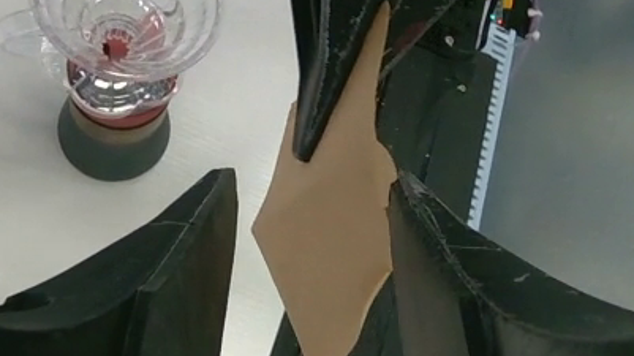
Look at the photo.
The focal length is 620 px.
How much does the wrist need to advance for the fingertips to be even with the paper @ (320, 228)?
Approx. 0.7 in.
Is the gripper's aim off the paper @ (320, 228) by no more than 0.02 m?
No.
